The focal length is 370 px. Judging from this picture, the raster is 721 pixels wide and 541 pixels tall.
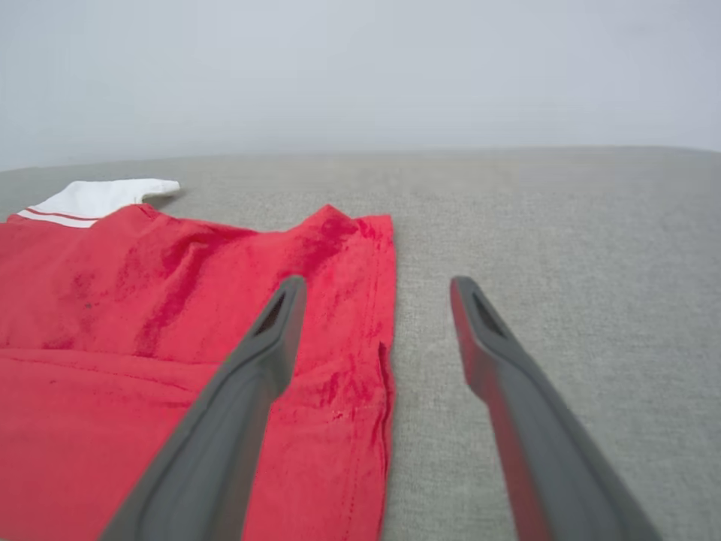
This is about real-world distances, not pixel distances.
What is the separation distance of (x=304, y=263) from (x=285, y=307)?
0.534ft

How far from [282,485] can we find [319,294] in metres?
0.11

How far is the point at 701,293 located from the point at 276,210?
1.018 feet

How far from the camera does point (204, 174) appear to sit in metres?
0.40

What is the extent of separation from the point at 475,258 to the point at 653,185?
18.4 centimetres

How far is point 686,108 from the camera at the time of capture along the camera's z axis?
448mm

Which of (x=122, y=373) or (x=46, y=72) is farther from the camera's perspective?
(x=46, y=72)

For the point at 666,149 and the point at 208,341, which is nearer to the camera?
the point at 208,341

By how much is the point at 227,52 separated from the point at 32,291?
0.39 meters

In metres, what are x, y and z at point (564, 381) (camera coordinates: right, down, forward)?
(0.105, 0.057, 0.186)

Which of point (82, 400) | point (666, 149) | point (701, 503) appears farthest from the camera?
point (666, 149)

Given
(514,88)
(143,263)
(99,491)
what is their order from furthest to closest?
(514,88) > (143,263) > (99,491)

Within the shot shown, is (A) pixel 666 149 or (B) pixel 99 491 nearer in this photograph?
(B) pixel 99 491

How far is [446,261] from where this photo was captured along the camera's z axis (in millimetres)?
253

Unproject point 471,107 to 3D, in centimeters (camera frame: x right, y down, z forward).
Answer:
(15.2, -22.5, 49.7)

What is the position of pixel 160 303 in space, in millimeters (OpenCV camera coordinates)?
(-133, 22, 249)

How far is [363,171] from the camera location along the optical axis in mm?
362

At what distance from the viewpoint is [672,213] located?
0.27 meters

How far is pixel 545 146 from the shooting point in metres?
0.52

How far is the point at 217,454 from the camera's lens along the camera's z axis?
0.206ft

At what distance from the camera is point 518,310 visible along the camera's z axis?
217 mm

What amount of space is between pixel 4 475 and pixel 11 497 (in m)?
0.01

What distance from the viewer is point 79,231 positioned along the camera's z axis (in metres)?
0.34
